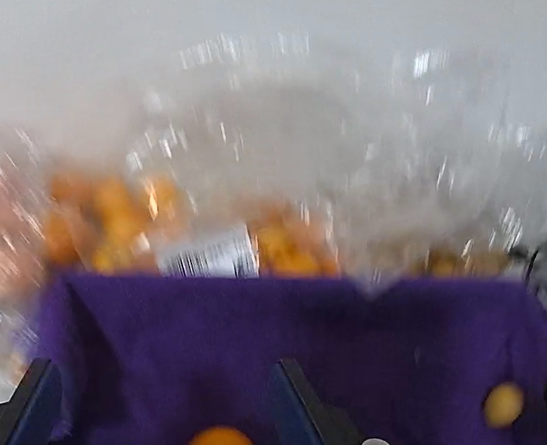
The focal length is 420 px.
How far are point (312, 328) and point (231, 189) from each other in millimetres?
94

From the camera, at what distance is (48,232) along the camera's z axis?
0.203 m

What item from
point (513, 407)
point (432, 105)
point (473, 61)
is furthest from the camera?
point (432, 105)

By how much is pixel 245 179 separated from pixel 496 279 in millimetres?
196

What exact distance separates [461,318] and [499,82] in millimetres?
162

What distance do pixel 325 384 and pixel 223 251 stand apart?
0.316 feet

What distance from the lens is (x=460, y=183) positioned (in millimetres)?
279

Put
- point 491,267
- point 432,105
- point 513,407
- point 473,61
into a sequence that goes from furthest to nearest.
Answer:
1. point 491,267
2. point 432,105
3. point 473,61
4. point 513,407

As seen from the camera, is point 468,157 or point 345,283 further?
point 468,157

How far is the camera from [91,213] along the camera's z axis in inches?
8.89

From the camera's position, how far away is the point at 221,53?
248 mm

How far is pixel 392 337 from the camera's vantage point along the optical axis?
25.6 centimetres

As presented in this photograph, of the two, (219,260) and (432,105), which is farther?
(432,105)

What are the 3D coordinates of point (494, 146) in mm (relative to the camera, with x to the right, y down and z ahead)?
(167, -58, 279)

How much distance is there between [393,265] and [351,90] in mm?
115

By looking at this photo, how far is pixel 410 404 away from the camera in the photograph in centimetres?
22.7

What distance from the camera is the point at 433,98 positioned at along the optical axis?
0.260 meters

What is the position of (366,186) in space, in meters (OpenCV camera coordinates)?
(0.061, -0.024, 0.271)

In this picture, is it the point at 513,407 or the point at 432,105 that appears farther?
the point at 432,105

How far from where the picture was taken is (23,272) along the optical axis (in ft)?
0.620

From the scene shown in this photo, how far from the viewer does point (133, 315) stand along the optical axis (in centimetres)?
21.0

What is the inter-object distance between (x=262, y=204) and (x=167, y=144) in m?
0.067

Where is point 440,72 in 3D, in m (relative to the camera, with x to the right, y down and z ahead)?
(0.113, -0.096, 0.246)
